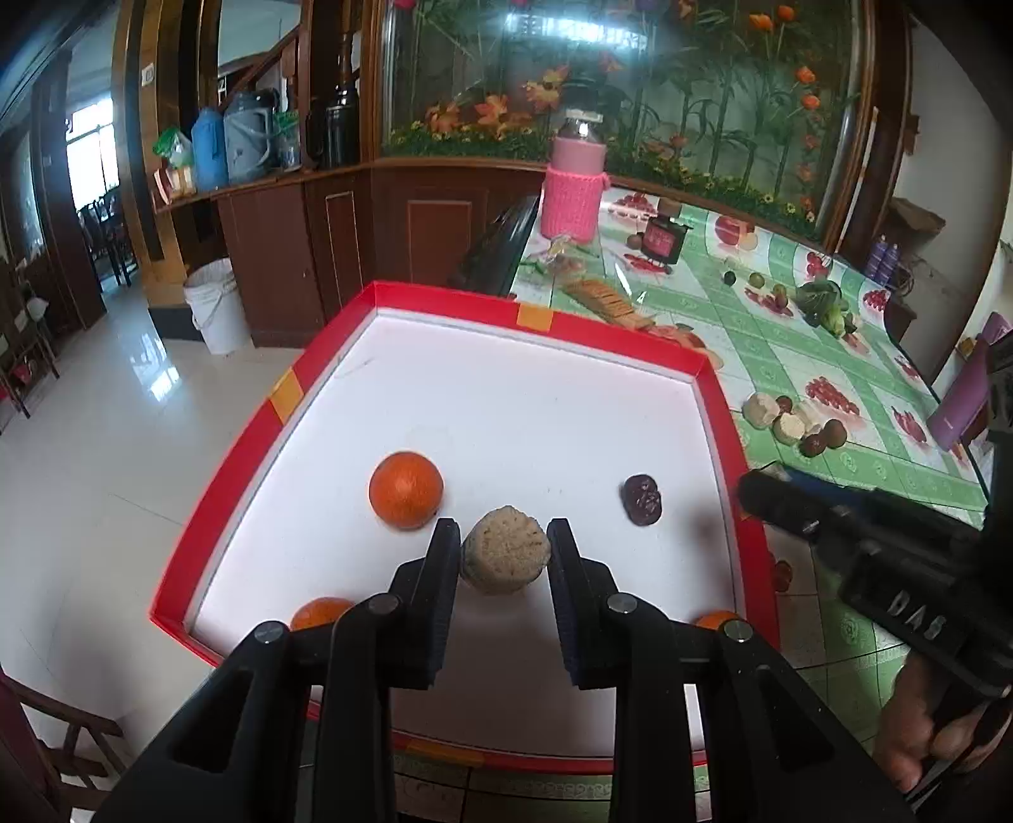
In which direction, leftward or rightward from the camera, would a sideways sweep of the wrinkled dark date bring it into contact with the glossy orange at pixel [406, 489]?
leftward
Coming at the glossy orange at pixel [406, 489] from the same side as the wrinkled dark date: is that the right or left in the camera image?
right
